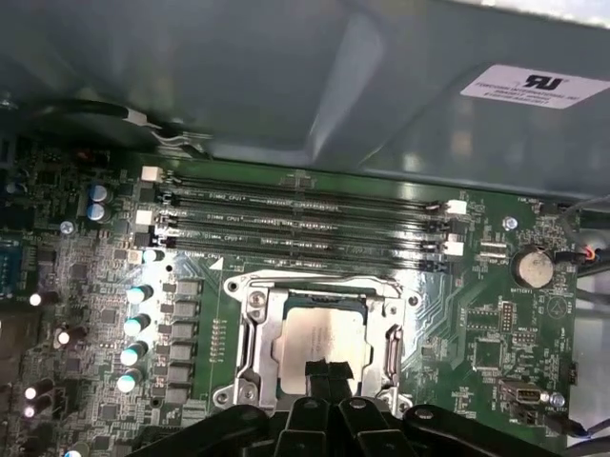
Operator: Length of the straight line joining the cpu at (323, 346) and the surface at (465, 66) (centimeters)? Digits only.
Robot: 14.2
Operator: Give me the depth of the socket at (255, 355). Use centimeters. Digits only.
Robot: 18.7
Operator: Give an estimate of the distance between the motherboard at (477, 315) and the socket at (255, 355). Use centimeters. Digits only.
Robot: 12.1
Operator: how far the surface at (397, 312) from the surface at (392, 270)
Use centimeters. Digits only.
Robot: 2.2
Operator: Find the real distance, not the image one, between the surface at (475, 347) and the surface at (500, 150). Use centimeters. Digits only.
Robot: 11.4
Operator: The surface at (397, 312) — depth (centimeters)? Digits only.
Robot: 19.5
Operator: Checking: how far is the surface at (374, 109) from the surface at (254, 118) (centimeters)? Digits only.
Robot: 5.0
